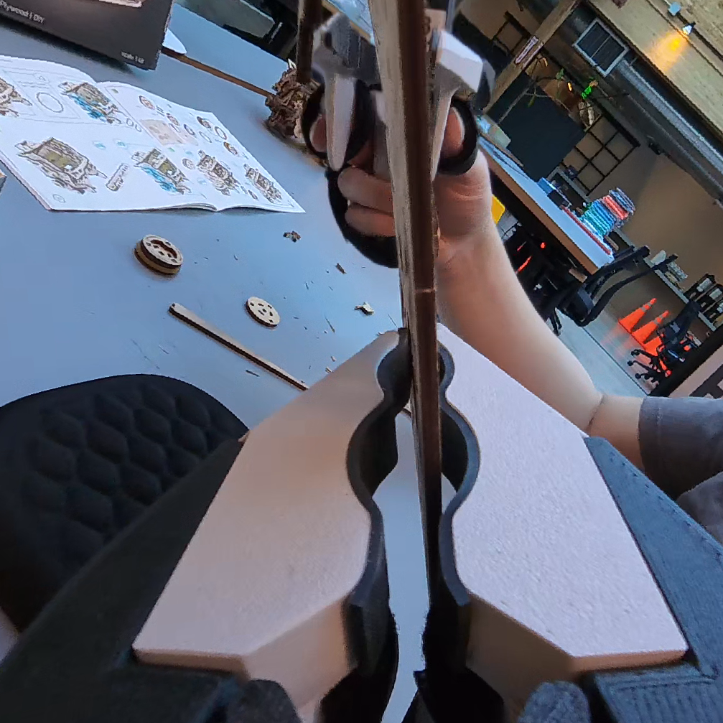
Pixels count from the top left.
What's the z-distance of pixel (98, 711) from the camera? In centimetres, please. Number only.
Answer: 6.1
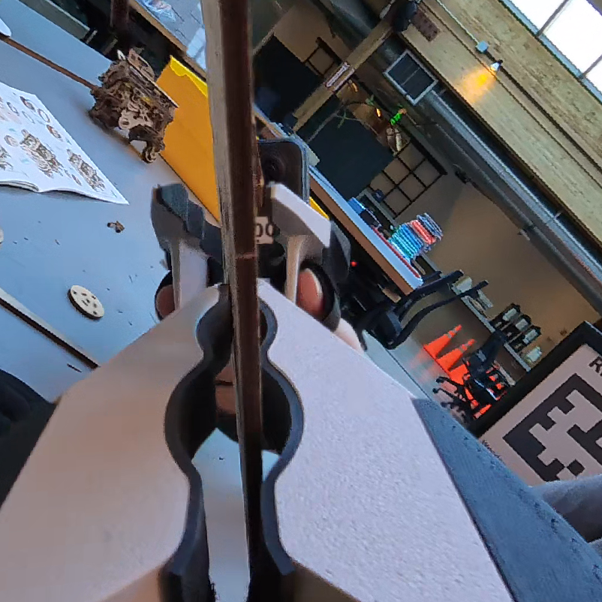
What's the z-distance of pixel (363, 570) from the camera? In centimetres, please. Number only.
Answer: 6.9
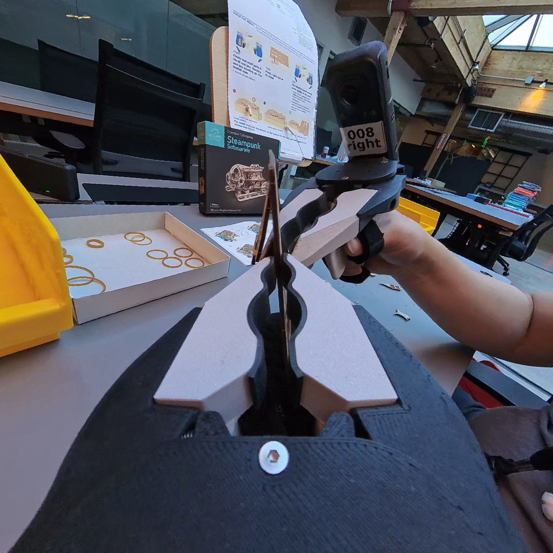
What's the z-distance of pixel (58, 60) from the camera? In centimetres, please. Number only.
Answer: 188.1
